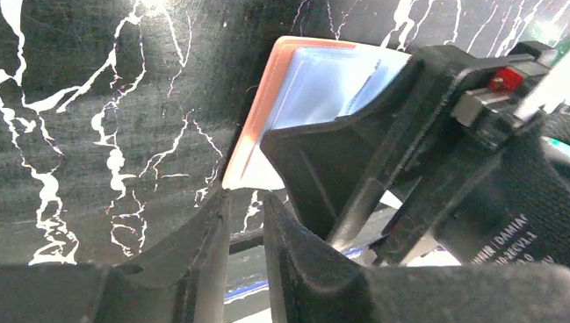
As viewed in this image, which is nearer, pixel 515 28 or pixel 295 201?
pixel 295 201

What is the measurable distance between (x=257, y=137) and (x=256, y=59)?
47mm

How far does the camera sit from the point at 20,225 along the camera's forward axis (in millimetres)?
181

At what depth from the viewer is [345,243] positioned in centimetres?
17.2

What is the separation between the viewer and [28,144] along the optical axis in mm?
156

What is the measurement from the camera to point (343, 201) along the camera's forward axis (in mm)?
172

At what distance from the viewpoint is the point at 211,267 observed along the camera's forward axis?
3.68 inches

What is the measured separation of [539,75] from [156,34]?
5.63 inches

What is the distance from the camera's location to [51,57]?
0.14 metres

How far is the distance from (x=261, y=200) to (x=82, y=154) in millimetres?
134

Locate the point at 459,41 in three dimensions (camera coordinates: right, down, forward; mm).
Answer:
(122, -84, 276)

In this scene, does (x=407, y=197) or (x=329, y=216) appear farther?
(x=329, y=216)

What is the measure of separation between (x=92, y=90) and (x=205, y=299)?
116 mm

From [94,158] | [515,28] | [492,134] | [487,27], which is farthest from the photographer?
[515,28]

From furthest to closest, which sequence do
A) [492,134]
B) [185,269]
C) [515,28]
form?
[515,28] → [492,134] → [185,269]

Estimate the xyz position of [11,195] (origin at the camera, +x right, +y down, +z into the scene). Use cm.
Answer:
(-12.9, 1.6, 16.8)

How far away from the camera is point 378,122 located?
0.15 m

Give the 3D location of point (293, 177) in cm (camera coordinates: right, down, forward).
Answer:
(0.4, 0.8, 19.6)

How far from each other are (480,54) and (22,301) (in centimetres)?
33.5

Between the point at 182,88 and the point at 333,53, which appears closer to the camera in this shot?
the point at 182,88

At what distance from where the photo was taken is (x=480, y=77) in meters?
0.12

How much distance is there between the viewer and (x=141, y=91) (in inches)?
6.67

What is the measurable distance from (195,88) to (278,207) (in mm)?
91
